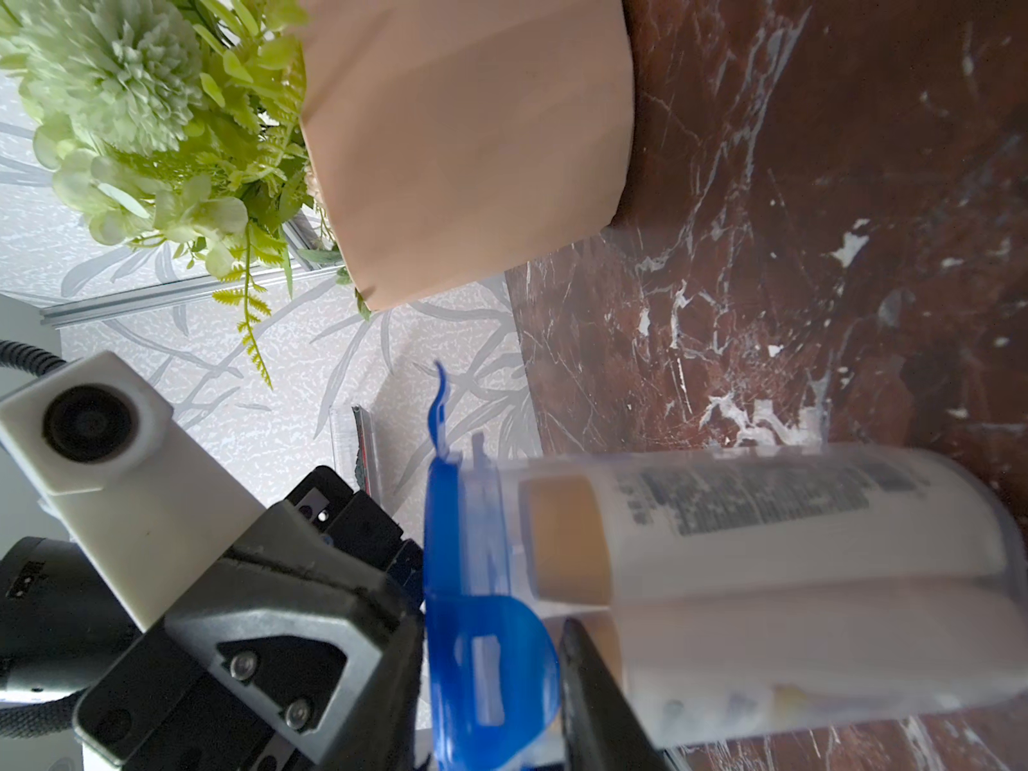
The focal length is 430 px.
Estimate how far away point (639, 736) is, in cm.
6.3
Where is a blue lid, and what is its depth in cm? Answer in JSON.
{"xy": [487, 640], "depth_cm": 8.9}
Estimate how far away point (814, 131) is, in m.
0.147
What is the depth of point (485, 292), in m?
0.940
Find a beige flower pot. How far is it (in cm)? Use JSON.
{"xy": [466, 114], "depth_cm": 22.8}
